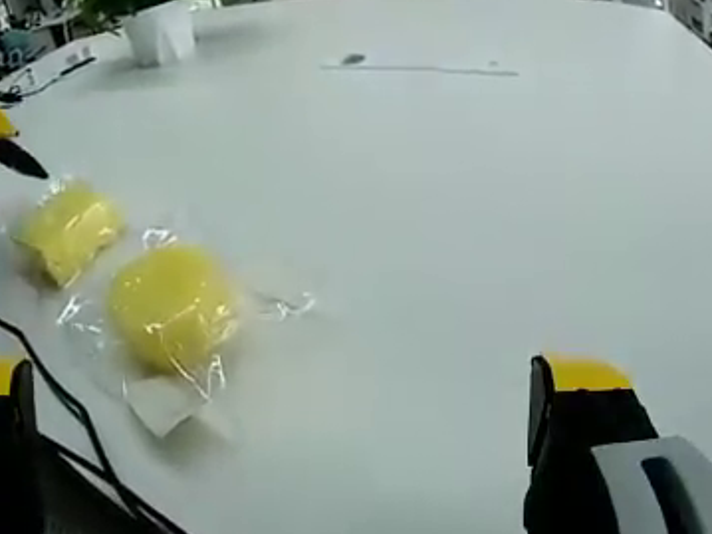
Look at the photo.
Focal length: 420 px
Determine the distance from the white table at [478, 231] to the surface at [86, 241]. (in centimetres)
31.0 cm
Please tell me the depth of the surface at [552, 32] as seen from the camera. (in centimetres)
59.3 cm
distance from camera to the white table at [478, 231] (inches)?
11.6 in
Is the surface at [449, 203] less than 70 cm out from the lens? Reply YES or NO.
YES
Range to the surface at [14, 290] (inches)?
11.4 in
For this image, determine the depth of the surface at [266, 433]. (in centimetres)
20.7 cm
